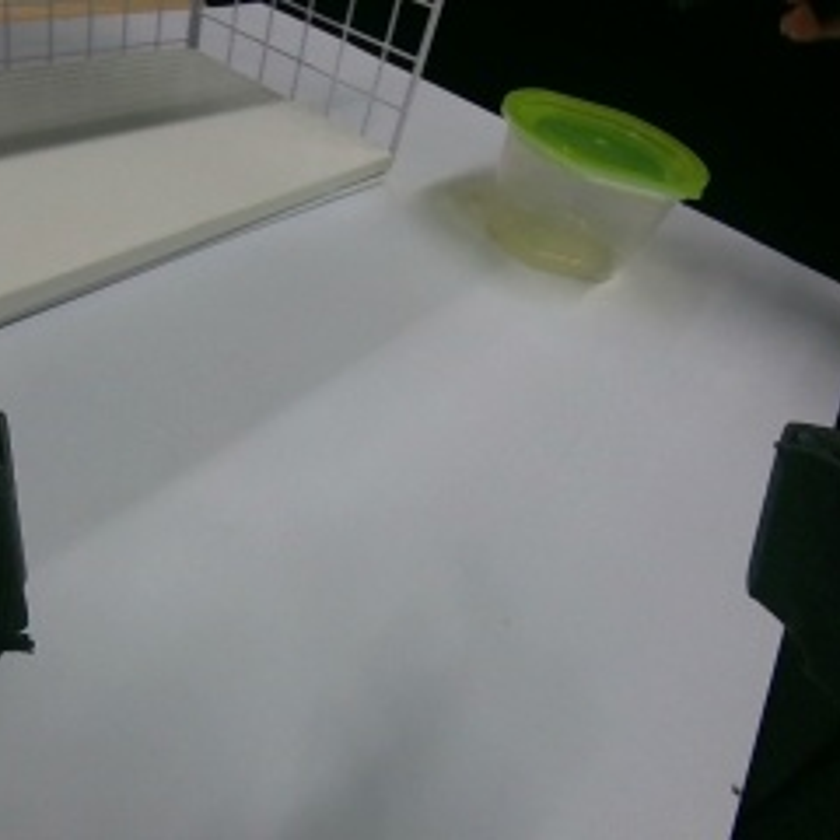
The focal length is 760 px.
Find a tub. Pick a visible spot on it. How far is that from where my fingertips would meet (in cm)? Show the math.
Where the fingertips would meet: at (379, 470), depth ≈ 11.4 cm
Tub: at (596, 173), depth ≈ 33.5 cm
Forward = object depth - fingertip depth = 33.5 - 11.4 = 22.1 cm
Right of the fingertips ≈ 11.5 cm
Down from the fingertips ≈ -11.7 cm
Total distance = sqrt(forward^2 + right^2 + down^2) = sqrt(22.1^2 + 11.5^2 + (-11.7)^2) = 27.5 cm
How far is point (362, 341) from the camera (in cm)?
29.9
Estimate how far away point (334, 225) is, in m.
0.366
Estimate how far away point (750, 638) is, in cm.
23.1
